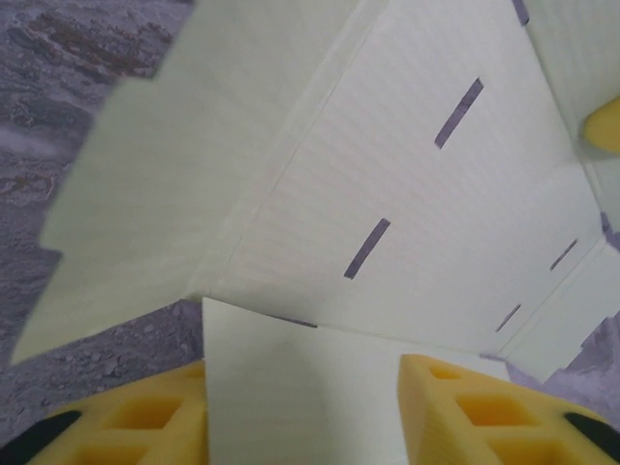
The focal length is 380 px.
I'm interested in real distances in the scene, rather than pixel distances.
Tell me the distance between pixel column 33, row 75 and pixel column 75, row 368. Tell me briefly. approx 159 millimeters
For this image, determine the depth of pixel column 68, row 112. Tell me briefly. Close to 206 millimeters.
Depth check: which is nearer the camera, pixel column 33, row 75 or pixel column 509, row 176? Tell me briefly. That would be pixel column 509, row 176.
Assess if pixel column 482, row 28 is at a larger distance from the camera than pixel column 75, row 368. no
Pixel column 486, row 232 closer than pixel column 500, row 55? no
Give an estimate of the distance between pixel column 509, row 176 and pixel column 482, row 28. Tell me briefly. Roughly 64 millimeters in a straight line.
